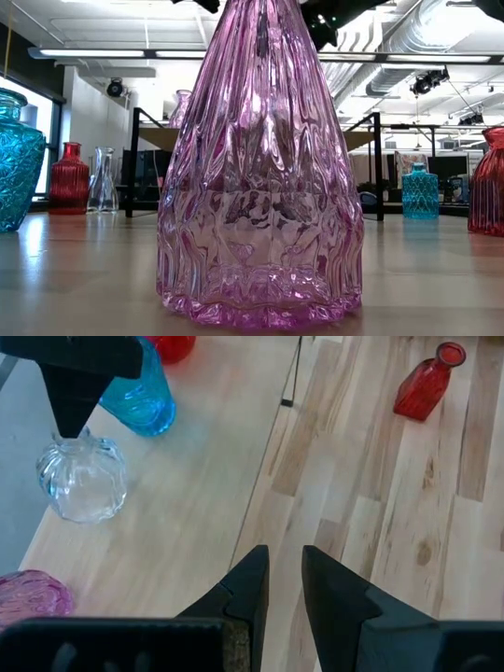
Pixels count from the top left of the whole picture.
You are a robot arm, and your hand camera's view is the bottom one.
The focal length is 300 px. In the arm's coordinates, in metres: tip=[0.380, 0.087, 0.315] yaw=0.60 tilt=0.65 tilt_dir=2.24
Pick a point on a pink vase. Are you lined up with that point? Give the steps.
Pink vase: at (7, 607)
Where the gripper would land if lowered vertically: (283, 589)
Gap right in the picture ≈ -0.207 m
Gap up in the picture ≈ -0.019 m
Picture right, in the arm's axes = (cos(yaw), sin(yaw)) = (cos(0.60), sin(0.60)) = (0.825, 0.565)
Picture up, in the arm's axes = (-sin(yaw), cos(yaw)) = (-0.565, 0.825)
Move = gap right × picture right + gap up × picture up = -0.207 × (0.825, 0.565) + (-0.019) × (-0.565, 0.825) = (-0.160, -0.133) m
Target = tip + move = (0.380, 0.087) + (-0.160, -0.133) = (0.220, -0.046) m
Length of the move = √((-0.160)² + (-0.133)²) = 0.208 m
Lined up (within 0.02 m)? 0.208 ≥ 0.02, so no
